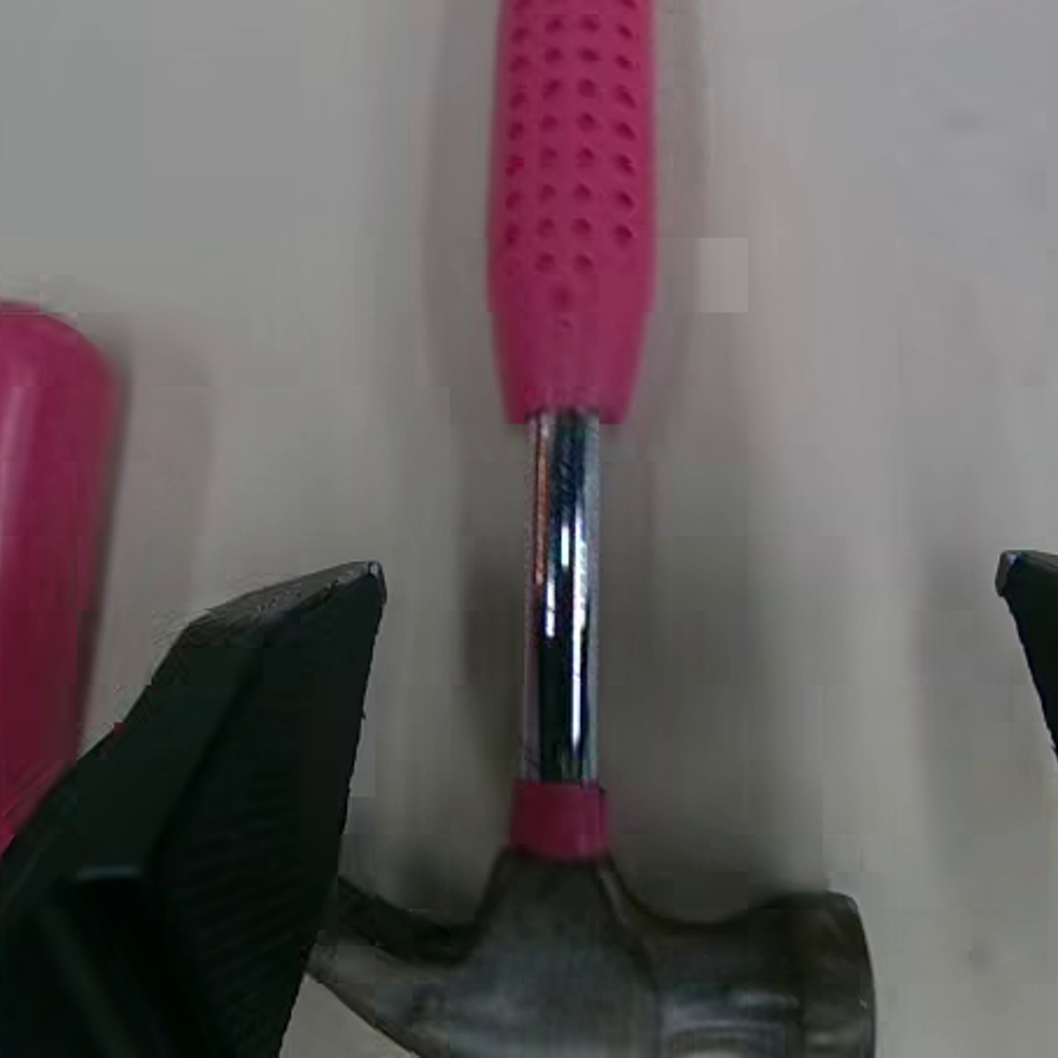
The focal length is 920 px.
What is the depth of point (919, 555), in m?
0.117
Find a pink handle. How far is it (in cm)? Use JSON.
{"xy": [576, 136], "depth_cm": 11.3}
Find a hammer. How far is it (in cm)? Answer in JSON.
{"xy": [565, 965], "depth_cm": 9.2}
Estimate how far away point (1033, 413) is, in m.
0.121
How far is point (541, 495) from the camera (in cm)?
10.7
